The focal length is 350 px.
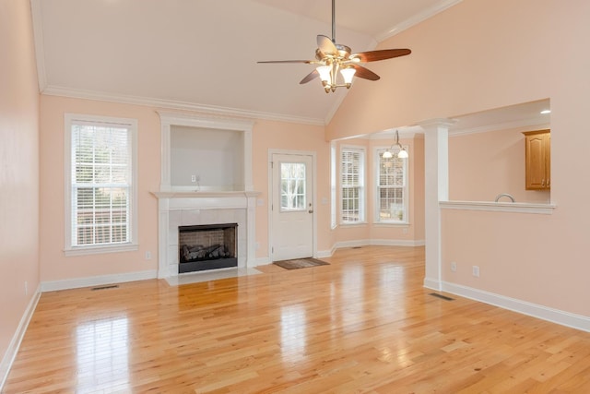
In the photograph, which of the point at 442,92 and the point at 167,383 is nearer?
the point at 167,383

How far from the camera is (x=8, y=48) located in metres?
2.64

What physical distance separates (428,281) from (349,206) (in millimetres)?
3849

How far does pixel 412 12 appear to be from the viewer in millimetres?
4711

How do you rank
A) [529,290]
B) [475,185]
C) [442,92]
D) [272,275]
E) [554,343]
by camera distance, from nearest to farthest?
[554,343], [529,290], [442,92], [272,275], [475,185]

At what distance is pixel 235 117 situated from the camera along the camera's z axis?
245 inches

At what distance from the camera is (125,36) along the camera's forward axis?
4402mm

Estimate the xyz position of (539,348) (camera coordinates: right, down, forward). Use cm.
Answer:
(213, 132, 301)

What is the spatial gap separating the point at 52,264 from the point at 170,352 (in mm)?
3022

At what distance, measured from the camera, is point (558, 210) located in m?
3.55

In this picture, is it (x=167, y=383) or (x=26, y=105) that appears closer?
(x=167, y=383)

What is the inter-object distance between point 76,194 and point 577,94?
6220 mm

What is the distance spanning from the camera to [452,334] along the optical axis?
3.31 m

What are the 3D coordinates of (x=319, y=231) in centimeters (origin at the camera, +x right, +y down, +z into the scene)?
(51, 71, 717)

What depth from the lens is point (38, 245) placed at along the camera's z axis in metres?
4.59

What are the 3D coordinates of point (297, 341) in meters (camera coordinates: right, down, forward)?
(0.02, 1.32, 3.15)

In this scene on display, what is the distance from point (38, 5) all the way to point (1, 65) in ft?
6.44

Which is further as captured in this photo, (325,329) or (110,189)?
(110,189)

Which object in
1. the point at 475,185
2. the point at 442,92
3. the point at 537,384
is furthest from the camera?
the point at 475,185

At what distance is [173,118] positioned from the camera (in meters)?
5.67

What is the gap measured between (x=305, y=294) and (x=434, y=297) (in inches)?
65.8

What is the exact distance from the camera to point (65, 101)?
4.91 meters

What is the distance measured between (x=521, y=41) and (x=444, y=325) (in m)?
3.15
